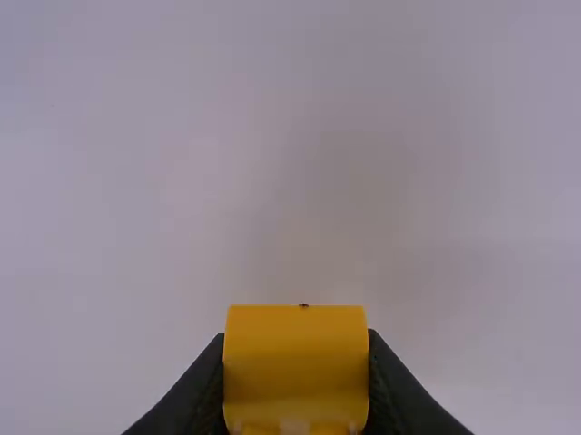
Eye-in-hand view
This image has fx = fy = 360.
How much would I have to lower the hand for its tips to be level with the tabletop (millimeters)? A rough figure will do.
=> 48 mm
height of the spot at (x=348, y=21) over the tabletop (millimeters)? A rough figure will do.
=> 0 mm
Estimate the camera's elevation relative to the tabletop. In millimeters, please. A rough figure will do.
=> 134 mm
